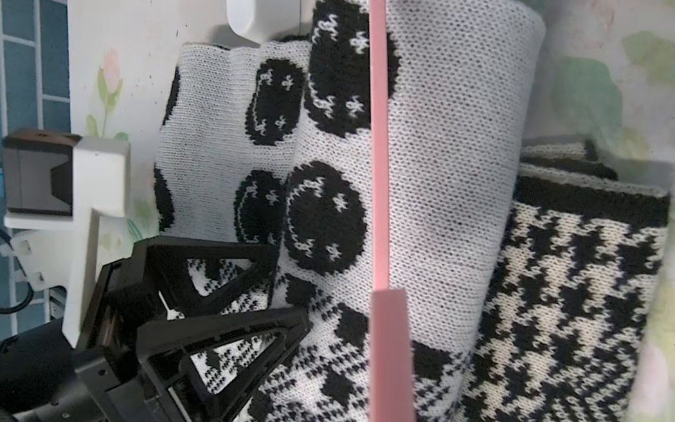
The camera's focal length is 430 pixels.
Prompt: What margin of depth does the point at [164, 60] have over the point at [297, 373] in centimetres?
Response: 22.3 cm

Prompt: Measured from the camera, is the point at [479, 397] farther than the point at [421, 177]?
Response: Yes

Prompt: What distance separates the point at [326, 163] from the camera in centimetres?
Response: 22.8 cm

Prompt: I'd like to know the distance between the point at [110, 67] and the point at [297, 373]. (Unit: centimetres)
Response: 44.7 cm

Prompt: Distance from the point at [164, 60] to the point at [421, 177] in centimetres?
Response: 36.9 cm

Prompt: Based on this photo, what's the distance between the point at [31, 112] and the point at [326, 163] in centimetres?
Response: 59.8 cm

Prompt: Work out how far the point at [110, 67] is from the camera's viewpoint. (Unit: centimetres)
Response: 54.1 cm

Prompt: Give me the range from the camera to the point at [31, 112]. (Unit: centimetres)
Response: 64.9 cm

